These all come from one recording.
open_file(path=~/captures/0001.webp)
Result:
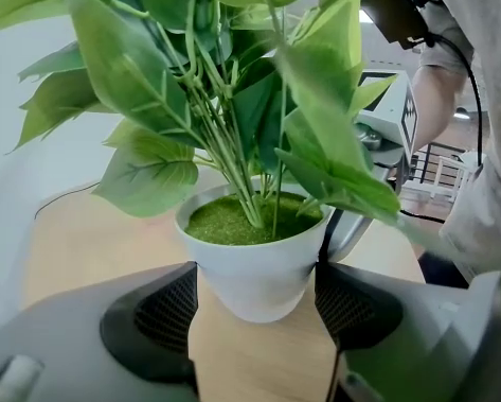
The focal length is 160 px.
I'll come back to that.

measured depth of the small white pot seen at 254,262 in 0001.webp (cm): 6.5
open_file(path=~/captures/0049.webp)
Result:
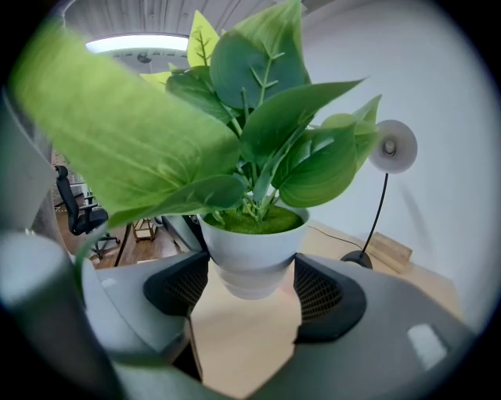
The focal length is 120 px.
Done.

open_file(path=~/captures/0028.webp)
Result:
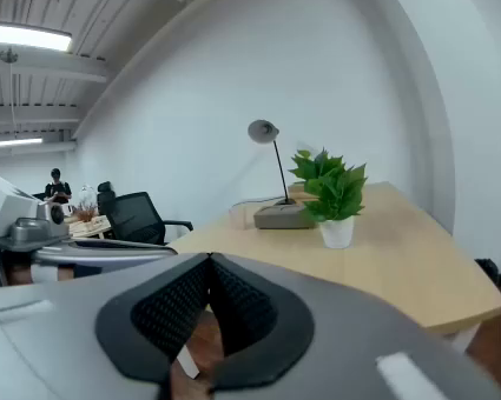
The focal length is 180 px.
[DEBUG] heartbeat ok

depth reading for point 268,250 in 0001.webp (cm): 6.3
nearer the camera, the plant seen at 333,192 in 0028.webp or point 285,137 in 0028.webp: plant seen at 333,192 in 0028.webp
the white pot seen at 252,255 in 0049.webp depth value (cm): 6.7
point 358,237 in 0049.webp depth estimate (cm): 51.5
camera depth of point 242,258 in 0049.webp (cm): 6.9
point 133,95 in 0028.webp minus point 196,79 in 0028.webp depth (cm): 32.7
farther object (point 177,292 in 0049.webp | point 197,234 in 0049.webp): point 197,234 in 0049.webp
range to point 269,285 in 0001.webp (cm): 7.5
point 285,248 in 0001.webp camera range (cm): 6.4
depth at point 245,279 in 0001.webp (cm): 7.2
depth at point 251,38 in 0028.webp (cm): 98.4
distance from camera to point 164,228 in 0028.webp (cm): 151.5
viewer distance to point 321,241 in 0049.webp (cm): 51.7
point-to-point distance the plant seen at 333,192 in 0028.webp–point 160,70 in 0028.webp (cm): 189.4
